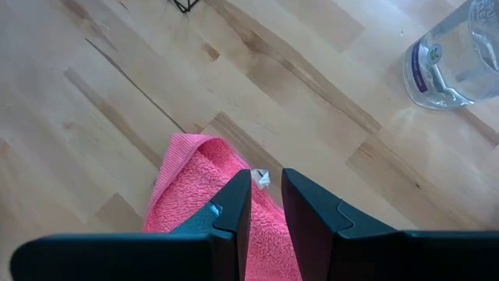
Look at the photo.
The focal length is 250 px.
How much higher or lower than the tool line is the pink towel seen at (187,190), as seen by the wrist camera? 6.6 centimetres down relative to the gripper axis.
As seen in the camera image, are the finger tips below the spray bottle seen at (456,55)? Yes.
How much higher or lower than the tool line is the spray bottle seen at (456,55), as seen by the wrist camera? 4.8 centimetres up relative to the gripper axis.
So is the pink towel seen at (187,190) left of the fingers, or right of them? Left, no doubt.
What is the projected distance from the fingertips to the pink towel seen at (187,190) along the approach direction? About 9.9 centimetres, forward only.
